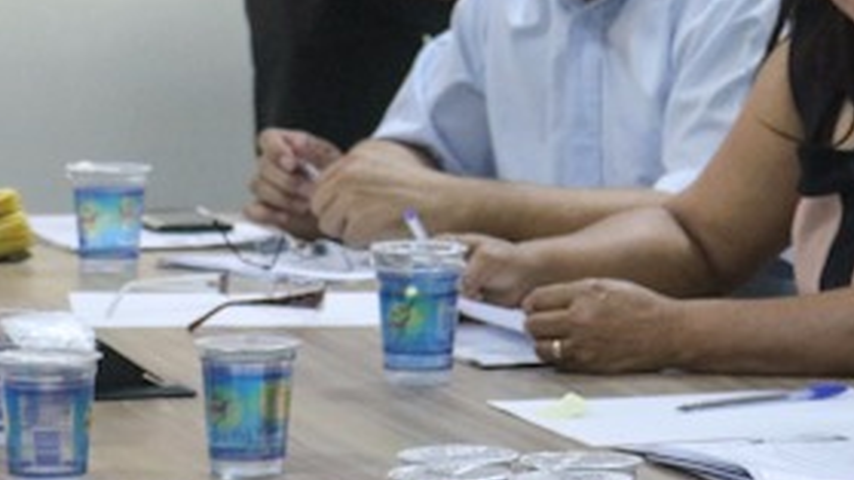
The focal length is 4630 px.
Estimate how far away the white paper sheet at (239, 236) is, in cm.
609.1
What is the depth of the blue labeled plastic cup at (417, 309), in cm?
435.9
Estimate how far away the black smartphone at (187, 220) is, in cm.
623.8
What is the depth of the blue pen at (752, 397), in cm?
426.0
